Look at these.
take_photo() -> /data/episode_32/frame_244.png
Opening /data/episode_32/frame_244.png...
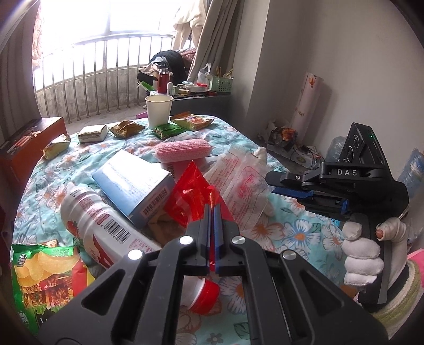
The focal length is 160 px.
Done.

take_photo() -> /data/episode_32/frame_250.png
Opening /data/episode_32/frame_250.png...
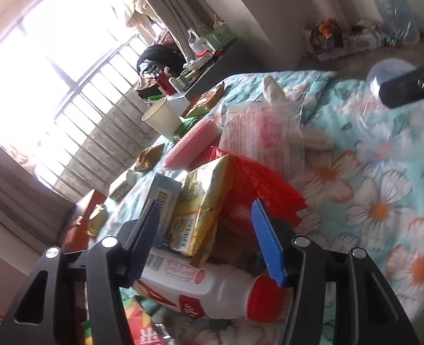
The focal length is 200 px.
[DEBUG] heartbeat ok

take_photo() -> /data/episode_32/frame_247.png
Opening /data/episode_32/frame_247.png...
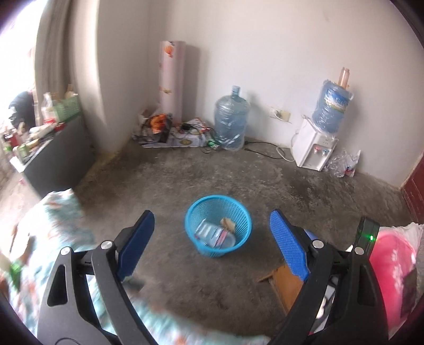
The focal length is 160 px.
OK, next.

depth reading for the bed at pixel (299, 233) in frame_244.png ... 0.217m
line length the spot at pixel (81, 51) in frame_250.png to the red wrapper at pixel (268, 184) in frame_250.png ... 2.629m
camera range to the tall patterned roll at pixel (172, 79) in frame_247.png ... 1.047m
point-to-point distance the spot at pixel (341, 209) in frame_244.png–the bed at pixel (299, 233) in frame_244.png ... 0.085m
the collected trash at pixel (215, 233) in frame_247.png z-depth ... 0.567m
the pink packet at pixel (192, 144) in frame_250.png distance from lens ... 0.253m
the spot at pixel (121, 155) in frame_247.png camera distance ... 1.116m
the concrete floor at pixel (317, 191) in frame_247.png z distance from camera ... 1.066m
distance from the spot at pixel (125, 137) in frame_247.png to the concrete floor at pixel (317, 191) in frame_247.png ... 1.605m
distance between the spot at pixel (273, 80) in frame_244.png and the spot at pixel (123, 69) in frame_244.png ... 1.826m
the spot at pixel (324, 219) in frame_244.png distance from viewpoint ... 0.242m
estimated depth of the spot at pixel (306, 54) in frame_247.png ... 0.872m
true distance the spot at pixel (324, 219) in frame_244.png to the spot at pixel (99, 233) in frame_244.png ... 0.341m
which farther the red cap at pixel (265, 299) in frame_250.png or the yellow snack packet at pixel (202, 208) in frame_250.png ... The yellow snack packet
